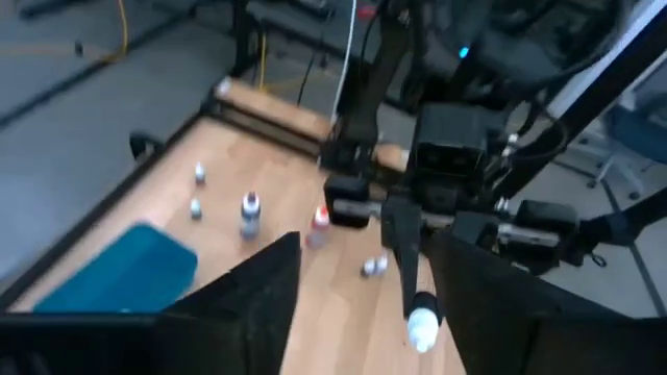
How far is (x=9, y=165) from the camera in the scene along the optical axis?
60.60 inches

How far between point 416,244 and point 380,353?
41.6cm

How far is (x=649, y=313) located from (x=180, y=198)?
2.081 m

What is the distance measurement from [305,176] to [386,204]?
553 millimetres

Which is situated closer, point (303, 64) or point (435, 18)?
point (435, 18)

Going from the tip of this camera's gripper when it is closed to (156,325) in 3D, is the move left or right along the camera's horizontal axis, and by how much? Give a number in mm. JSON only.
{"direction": "left", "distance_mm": 29}

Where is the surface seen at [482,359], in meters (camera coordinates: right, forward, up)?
(0.033, 0.075, -0.038)

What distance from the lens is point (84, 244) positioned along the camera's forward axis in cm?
57.1

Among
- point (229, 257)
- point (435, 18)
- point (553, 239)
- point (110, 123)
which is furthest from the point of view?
point (110, 123)

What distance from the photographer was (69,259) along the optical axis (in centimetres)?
54.7

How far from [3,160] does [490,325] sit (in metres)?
2.162

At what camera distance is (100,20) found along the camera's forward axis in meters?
2.445

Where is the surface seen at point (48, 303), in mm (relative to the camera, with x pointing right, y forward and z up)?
(-392, 454, -153)

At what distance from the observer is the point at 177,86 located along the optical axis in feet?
7.179

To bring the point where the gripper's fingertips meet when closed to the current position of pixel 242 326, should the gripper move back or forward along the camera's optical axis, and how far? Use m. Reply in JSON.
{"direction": "back", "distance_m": 0.051}

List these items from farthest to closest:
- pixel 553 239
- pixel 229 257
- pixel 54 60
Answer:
pixel 54 60, pixel 229 257, pixel 553 239

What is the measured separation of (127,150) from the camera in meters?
1.764

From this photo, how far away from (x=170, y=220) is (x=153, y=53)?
2.221 meters

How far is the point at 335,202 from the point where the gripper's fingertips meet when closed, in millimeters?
178

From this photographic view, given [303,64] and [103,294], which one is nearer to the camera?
[103,294]

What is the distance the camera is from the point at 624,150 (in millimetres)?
2400

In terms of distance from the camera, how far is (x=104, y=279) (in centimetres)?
53.8

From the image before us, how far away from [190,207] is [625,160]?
2.974 m

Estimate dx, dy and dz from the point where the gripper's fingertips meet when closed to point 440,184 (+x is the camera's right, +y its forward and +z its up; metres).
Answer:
(0.071, 0.153, 0.024)

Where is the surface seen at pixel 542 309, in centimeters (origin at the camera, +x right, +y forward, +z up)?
(3.7, 6.0, -2.1)

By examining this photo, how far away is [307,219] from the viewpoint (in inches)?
28.65

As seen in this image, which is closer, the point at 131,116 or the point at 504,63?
the point at 504,63
